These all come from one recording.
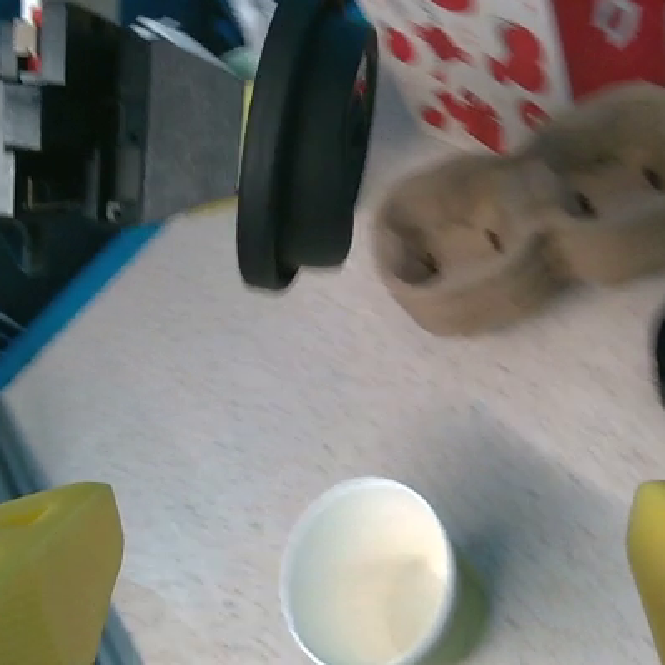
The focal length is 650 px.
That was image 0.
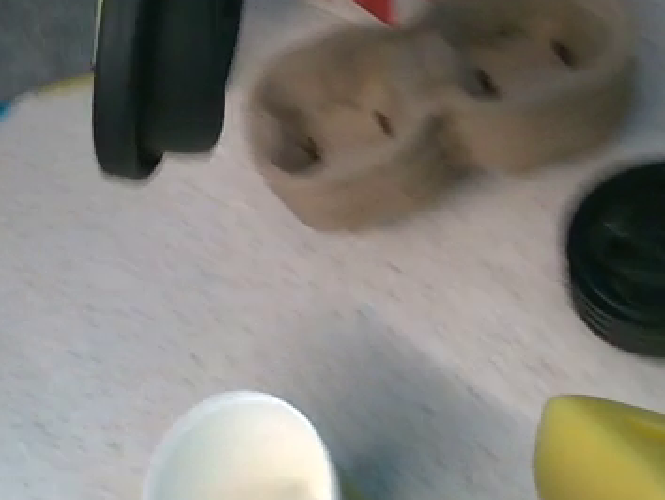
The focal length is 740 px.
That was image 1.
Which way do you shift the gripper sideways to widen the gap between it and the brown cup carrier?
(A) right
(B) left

B

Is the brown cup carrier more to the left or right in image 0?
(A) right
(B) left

A

